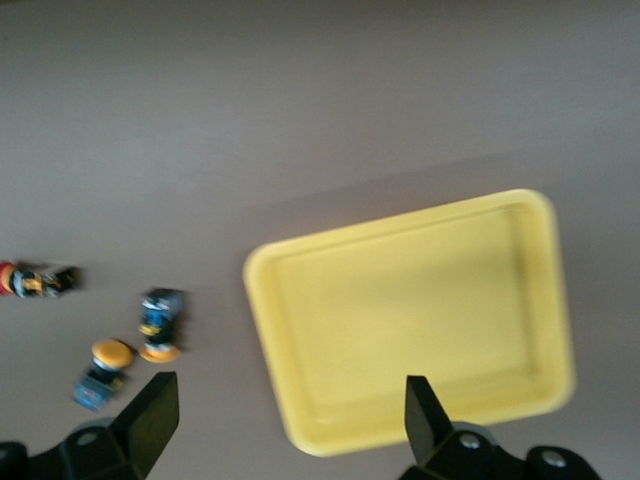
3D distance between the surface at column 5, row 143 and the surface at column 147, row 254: 19.6cm.
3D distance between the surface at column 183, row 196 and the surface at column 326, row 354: 24.8cm.
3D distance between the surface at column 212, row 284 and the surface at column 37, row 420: 29.4cm.
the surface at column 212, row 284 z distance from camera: 45.5cm.
